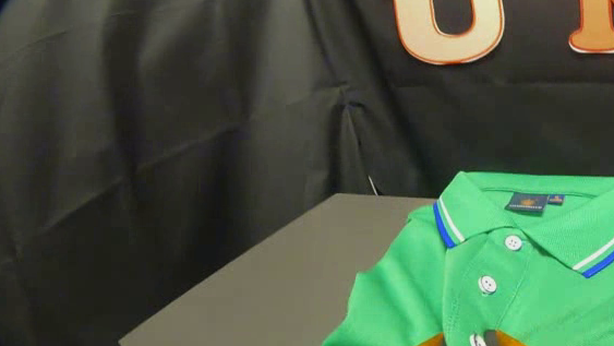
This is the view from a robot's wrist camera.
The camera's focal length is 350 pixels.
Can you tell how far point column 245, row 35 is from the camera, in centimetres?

82.4

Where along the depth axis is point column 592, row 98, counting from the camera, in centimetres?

52.6

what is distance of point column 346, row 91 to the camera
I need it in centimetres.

95.3

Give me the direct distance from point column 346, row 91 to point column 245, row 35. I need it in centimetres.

34.0

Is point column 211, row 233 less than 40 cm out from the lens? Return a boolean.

False

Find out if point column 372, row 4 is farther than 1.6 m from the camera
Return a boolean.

False

